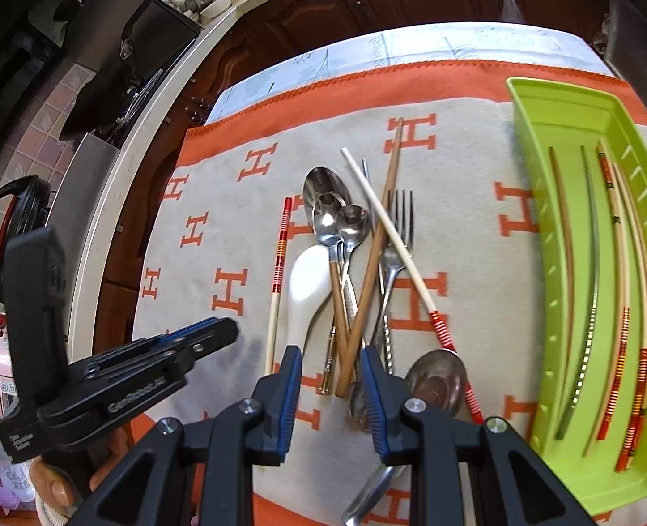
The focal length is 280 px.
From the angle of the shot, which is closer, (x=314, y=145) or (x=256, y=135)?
(x=314, y=145)

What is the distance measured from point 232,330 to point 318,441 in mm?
100

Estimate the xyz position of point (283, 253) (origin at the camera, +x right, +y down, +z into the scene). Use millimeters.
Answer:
(-33, -8, 227)

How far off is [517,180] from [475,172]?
0.033 meters

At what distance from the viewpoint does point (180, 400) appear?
23.8 centimetres

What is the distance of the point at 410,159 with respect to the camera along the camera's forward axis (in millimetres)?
199

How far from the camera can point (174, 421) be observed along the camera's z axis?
63 millimetres

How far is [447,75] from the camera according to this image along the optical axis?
0.207m

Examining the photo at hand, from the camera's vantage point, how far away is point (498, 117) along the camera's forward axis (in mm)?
173

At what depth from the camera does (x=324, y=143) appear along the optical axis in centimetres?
24.6

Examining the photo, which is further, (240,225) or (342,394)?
(240,225)

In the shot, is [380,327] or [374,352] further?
[380,327]

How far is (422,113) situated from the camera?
0.679 ft

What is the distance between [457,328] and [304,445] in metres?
0.136

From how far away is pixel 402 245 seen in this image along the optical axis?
0.170 metres

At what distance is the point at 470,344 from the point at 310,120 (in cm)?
25.9

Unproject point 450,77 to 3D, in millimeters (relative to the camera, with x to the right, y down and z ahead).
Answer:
(124, -188, 205)

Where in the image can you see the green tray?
(566, 480)
